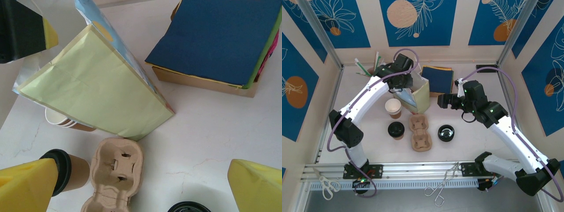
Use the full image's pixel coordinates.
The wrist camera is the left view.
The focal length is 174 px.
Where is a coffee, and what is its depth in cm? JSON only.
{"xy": [75, 170], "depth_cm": 34.6}
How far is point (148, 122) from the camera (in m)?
0.344
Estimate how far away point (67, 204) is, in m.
0.403
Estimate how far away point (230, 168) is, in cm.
9.3
